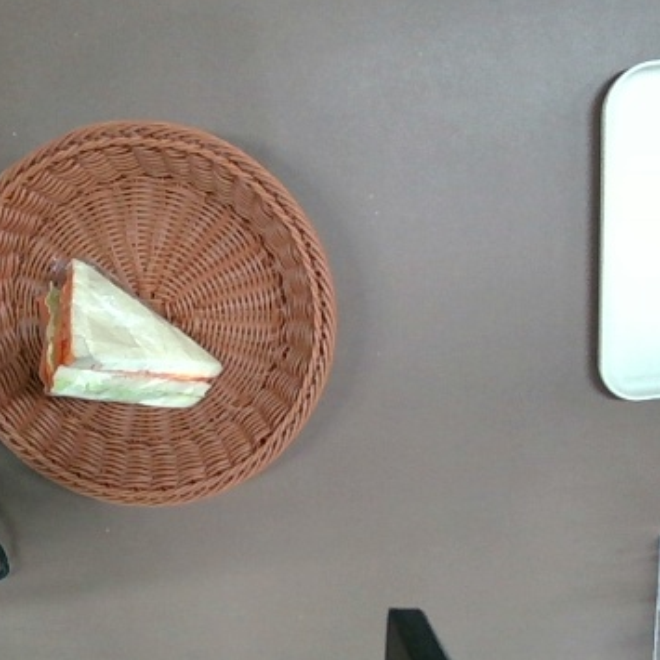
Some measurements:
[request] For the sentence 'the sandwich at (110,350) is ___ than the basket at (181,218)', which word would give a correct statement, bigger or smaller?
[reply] smaller
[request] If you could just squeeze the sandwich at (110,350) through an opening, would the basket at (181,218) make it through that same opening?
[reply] no
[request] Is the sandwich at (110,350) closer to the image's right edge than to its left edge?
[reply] no
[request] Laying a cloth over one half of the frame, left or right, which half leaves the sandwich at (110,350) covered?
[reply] left
